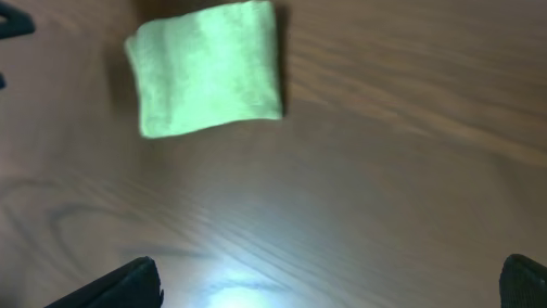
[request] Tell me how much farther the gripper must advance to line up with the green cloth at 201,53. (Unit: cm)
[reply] approximately 29.3 centimeters
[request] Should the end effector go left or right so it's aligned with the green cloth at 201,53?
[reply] left
